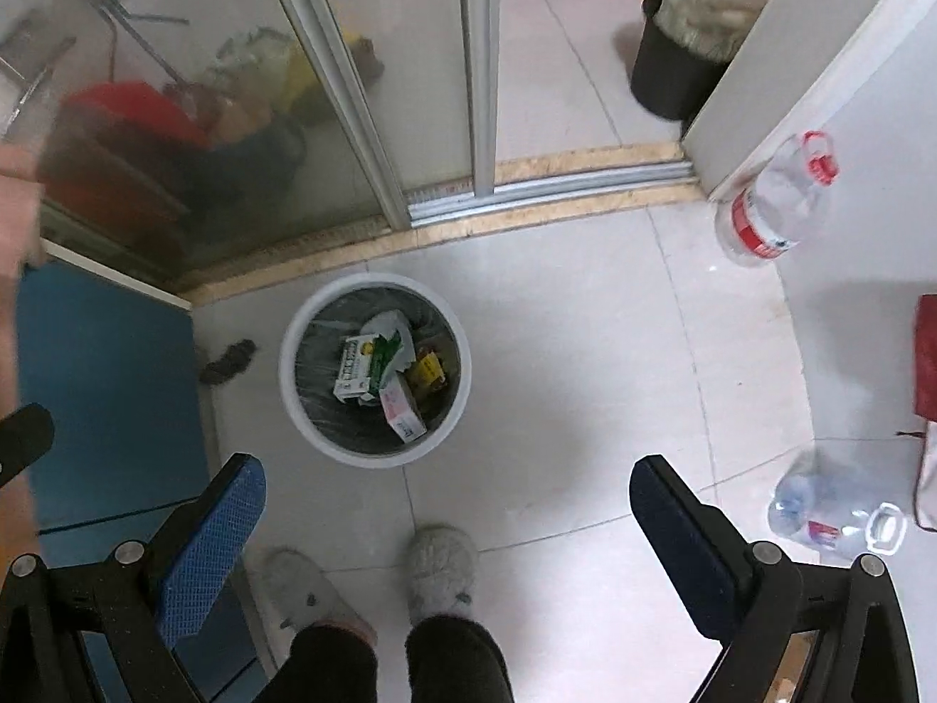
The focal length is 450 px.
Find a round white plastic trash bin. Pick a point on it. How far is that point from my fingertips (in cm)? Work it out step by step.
Where the fingertips would meet: pixel (448, 456), depth ≈ 12.9 cm
Round white plastic trash bin: pixel (361, 281), depth ≈ 55.6 cm
Ahead = object depth − fingertip depth = 55.6 − 12.9 = 42.7 cm
Right of the fingertips ≈ -10.7 cm
Down from the fingertips ≈ -10.3 cm
Distance = √(ahead² + right² + down²) = √(42.7² + (-10.7)² + (-10.3)²) = 45.2 cm
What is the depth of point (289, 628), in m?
0.682
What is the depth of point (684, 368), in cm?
73.4
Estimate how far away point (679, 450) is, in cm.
70.8
